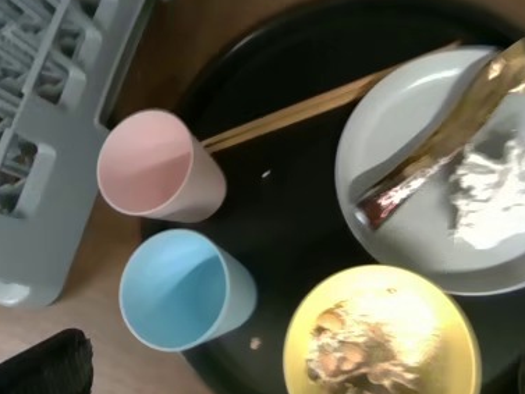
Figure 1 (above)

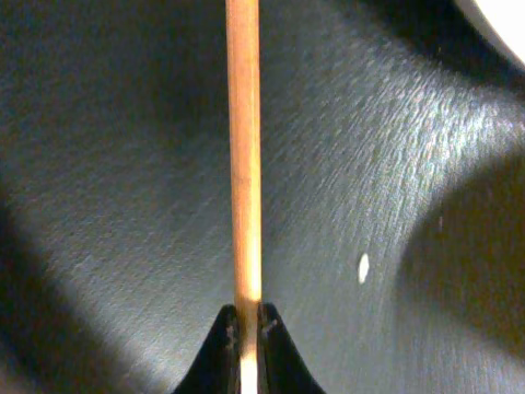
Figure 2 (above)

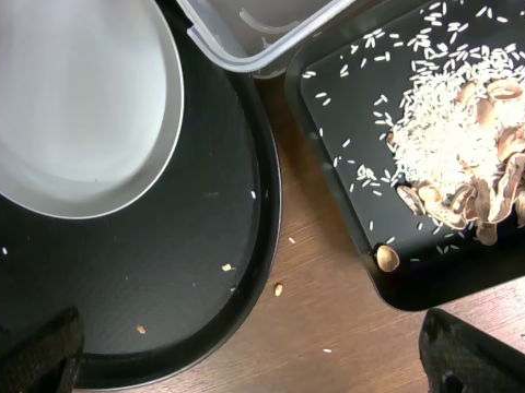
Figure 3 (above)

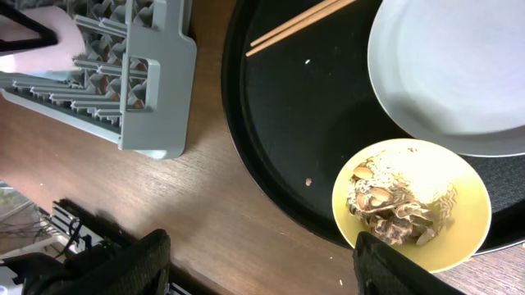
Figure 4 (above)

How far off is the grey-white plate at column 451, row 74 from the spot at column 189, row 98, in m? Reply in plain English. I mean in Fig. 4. 0.308 meters or so.
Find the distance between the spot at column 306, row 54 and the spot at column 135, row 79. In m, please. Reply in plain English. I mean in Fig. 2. Somewhere around 0.050 meters.
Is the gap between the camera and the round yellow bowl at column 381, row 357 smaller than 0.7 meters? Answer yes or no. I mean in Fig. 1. yes
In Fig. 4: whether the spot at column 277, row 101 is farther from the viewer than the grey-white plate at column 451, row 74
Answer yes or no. yes
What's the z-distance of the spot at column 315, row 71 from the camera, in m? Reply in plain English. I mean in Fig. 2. It's roughly 0.105 meters from the lens.
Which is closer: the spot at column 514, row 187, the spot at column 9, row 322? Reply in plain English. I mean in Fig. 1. The spot at column 514, row 187, it seems.
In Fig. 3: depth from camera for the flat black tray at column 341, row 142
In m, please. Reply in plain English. The flat black tray at column 341, row 142 sits about 0.253 meters away.
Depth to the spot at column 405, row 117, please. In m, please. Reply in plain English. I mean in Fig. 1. Roughly 0.359 meters from the viewpoint.
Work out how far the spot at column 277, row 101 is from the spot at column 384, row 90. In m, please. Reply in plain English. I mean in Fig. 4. 0.119 meters or so.
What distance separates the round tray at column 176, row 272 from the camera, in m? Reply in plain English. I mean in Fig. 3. Close to 0.293 meters.
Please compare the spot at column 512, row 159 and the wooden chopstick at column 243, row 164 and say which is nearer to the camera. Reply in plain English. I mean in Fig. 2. The wooden chopstick at column 243, row 164.
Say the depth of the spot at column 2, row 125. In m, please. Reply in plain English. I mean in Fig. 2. Roughly 0.100 meters from the viewpoint.
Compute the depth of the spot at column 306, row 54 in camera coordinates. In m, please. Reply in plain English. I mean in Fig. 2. Approximately 0.104 meters.
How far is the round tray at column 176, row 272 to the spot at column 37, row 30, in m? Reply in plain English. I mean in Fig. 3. About 0.208 meters, straight-line.
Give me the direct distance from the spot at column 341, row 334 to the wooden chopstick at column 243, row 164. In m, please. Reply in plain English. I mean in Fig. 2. 0.076 meters or so.
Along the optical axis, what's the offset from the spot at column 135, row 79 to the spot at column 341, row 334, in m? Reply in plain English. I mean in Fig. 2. It's 0.029 meters farther away.
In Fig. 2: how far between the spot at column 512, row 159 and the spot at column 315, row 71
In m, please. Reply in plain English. Just about 0.071 meters.
